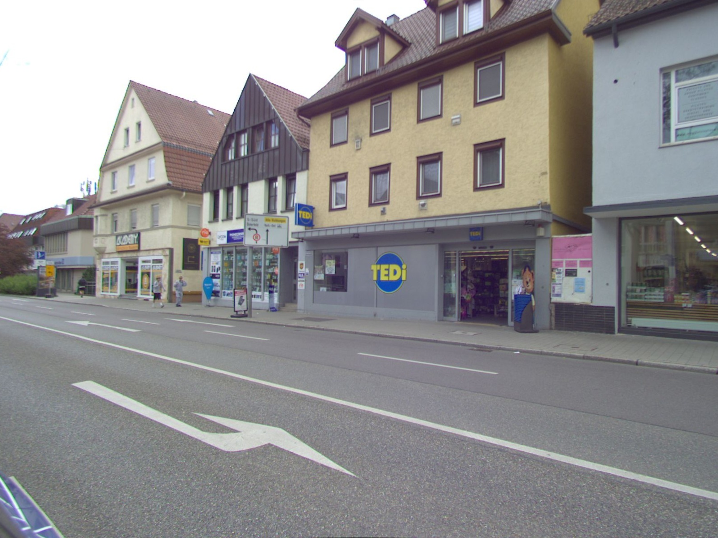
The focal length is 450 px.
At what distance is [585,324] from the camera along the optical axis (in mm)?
12045

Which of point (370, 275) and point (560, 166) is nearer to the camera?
point (560, 166)

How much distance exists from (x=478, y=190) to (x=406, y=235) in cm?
298

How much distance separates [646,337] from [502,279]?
21.0 feet

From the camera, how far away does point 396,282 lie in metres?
16.4

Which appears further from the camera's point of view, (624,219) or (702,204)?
(624,219)

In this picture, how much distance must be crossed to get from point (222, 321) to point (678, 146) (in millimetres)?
15629

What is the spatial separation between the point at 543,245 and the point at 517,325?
2370 millimetres

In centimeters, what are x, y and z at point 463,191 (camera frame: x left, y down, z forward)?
(-346, -249, 1468)

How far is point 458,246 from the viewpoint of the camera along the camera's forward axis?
49.5 feet

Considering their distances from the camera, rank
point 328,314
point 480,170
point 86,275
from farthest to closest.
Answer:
point 86,275
point 328,314
point 480,170

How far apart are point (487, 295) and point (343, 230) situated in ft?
21.7

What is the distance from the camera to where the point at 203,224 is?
83.5 feet

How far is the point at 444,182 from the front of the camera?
15.2 m

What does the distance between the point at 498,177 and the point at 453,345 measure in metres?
5.98

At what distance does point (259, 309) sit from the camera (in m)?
21.7

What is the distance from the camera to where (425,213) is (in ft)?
51.3

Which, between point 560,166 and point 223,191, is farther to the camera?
point 223,191

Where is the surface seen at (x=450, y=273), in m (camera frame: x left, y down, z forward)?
(-3.15, 0.15, 15.34)

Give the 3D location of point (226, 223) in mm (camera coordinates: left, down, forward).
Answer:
(7058, -2381, 23976)

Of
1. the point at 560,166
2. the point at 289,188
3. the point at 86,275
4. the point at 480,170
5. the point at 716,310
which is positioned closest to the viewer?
the point at 716,310

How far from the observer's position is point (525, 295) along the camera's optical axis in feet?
40.3

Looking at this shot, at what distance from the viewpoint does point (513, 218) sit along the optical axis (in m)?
12.6
